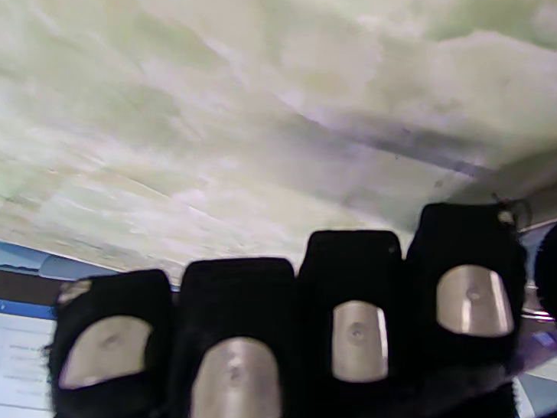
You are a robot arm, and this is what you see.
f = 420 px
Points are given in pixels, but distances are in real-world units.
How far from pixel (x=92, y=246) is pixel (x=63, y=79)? 22 centimetres.
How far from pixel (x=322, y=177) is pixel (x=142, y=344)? 10 centimetres.
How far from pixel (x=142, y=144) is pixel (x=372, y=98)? 10 centimetres.
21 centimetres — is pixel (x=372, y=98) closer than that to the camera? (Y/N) Y.
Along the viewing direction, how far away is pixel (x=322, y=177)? 16 centimetres.
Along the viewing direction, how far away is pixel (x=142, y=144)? 18 centimetres.
